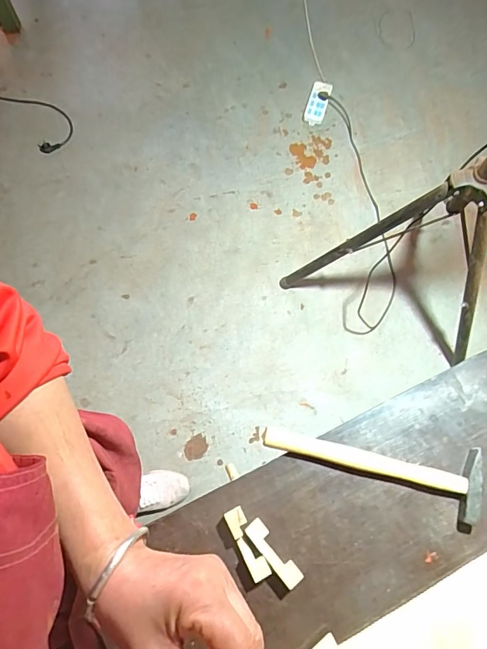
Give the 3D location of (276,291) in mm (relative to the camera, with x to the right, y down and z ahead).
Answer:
(112, -112, 1439)

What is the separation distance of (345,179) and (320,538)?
1362 mm

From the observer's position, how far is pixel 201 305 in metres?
1.420

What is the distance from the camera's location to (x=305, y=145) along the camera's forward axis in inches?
63.91

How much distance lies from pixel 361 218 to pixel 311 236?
19.9 centimetres

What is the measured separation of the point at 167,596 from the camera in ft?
0.910

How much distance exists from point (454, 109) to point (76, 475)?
6.297 ft

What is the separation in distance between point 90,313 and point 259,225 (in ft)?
2.126

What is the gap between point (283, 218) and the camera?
5.023ft

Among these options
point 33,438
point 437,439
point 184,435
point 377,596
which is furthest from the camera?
point 184,435

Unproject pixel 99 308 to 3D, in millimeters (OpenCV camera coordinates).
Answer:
(-474, -51, 1406)

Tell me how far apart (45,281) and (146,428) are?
0.592m

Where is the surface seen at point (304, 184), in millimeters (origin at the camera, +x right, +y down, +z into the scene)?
(223, -516, 1571)

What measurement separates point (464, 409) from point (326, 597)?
0.296 meters

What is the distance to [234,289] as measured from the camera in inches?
56.17

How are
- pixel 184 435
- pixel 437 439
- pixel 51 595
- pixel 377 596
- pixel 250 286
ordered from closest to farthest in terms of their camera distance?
pixel 51 595 → pixel 377 596 → pixel 437 439 → pixel 184 435 → pixel 250 286

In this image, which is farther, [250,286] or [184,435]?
[250,286]

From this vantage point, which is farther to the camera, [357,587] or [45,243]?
[45,243]

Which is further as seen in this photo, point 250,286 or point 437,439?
point 250,286

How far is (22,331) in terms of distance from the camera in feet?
1.065

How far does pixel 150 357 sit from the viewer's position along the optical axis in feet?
4.462

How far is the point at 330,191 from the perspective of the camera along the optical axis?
1.572 meters

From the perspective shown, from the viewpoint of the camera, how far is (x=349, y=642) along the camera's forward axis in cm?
48.2
